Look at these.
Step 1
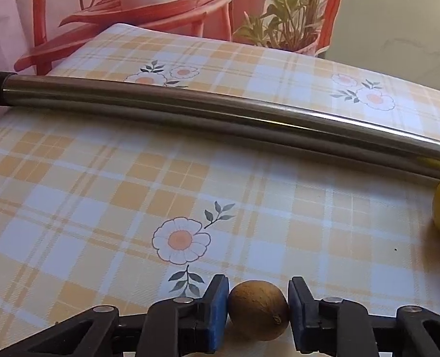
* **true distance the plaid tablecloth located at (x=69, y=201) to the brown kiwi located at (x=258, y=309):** 138 millimetres
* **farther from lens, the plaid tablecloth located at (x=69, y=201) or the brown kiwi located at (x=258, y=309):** The plaid tablecloth
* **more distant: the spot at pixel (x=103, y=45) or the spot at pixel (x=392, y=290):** The spot at pixel (x=103, y=45)
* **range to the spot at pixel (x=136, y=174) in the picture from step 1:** 227 millimetres
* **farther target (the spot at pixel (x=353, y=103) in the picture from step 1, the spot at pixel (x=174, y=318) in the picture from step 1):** The spot at pixel (x=353, y=103) in the picture from step 1
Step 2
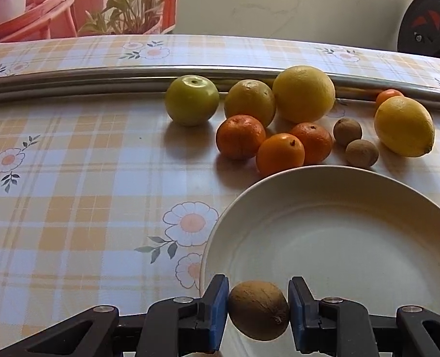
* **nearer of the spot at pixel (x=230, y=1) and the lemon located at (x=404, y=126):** The lemon located at (x=404, y=126)
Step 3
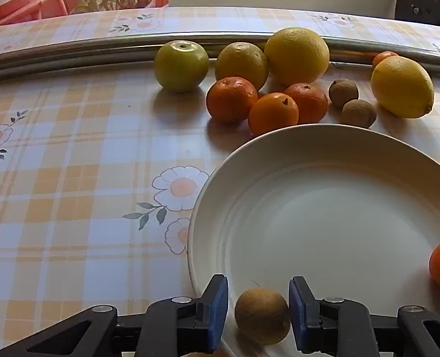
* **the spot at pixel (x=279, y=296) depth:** 142 millimetres
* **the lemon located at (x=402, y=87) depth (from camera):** 280 millimetres
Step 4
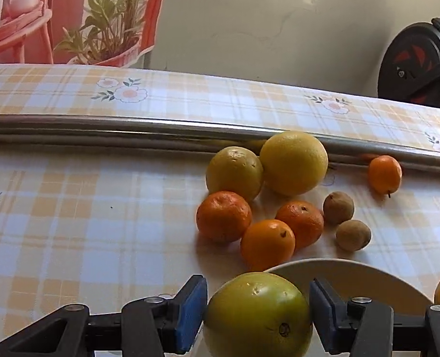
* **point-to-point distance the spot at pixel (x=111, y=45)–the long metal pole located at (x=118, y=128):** 777 millimetres
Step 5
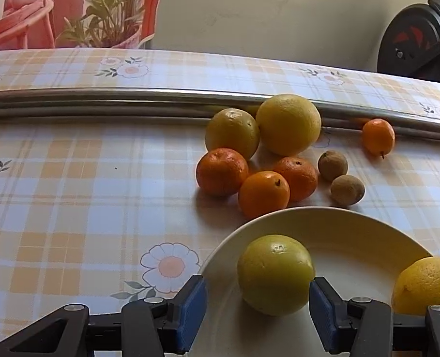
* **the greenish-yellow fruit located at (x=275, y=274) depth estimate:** 172 millimetres
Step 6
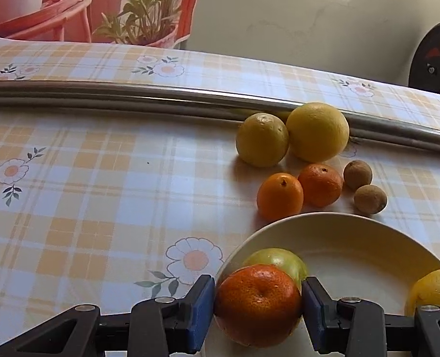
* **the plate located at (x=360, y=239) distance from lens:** 252 millimetres
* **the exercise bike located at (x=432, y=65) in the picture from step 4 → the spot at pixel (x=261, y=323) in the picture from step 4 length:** 1283 millimetres
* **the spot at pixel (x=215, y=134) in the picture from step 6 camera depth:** 347 millimetres
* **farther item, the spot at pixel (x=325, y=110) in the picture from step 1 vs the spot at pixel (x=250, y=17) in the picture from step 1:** The spot at pixel (x=250, y=17) in the picture from step 1
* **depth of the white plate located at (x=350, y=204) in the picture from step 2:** 260 millimetres
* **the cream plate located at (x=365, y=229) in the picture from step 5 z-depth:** 249 millimetres
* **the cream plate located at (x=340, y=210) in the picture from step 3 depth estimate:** 228 millimetres
